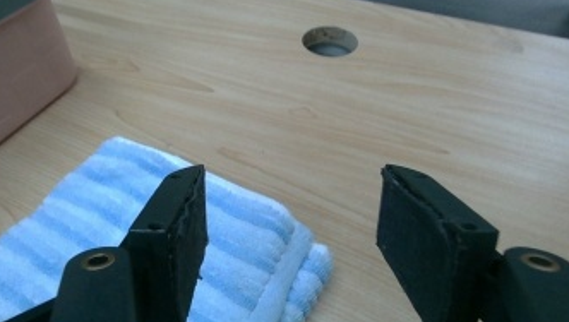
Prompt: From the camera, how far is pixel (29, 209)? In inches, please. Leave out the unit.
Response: 8.4

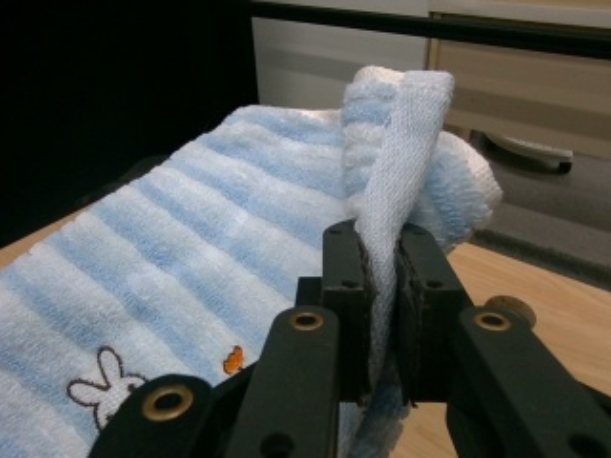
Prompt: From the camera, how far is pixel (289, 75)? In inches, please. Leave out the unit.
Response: 65.0

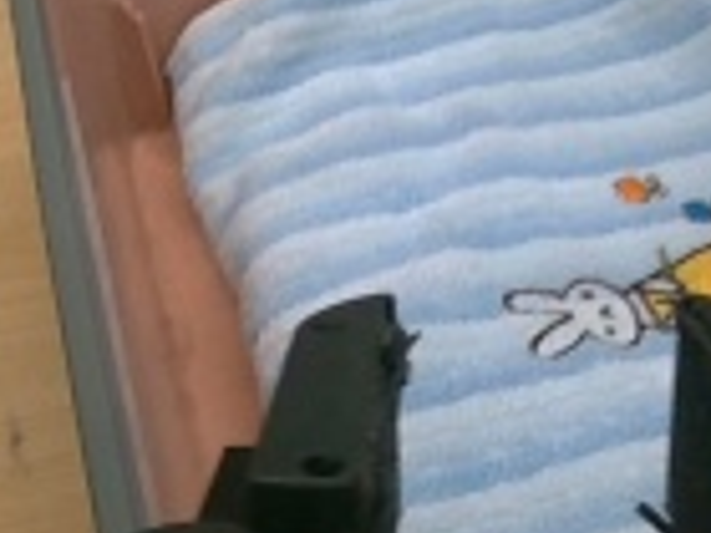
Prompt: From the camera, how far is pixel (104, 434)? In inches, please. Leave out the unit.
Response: 5.3

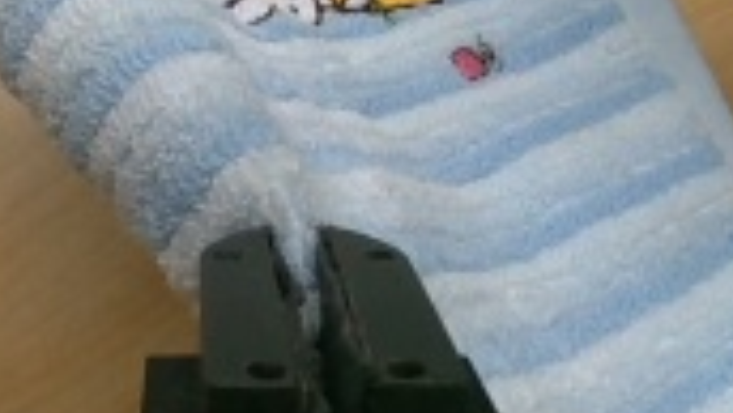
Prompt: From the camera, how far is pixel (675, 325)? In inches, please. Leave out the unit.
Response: 7.1

